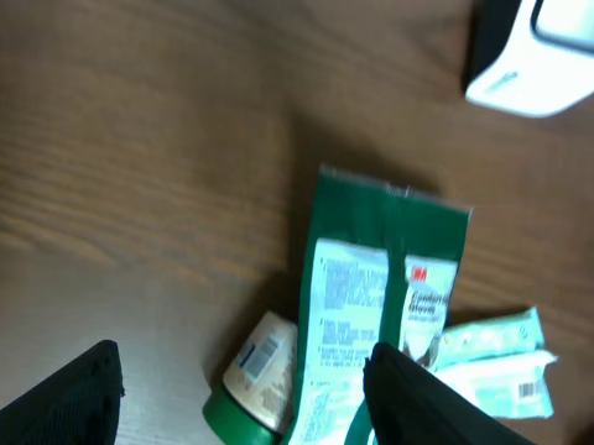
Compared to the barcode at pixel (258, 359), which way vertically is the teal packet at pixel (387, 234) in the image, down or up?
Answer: Up.
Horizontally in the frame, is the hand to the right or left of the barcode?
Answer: Left.
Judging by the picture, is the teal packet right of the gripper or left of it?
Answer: Right.
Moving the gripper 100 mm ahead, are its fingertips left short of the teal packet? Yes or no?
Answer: Yes.
